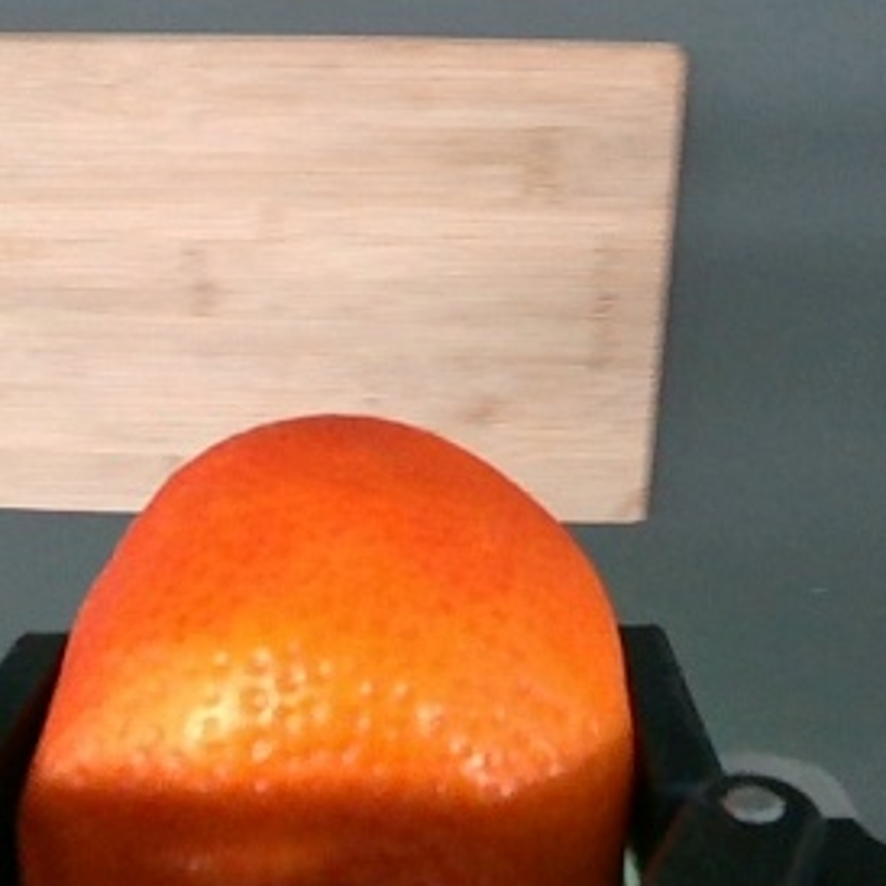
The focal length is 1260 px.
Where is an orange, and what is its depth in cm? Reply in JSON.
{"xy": [331, 719], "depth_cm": 10.8}
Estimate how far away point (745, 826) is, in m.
0.110
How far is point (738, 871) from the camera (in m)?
0.103
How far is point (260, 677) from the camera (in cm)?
11.0
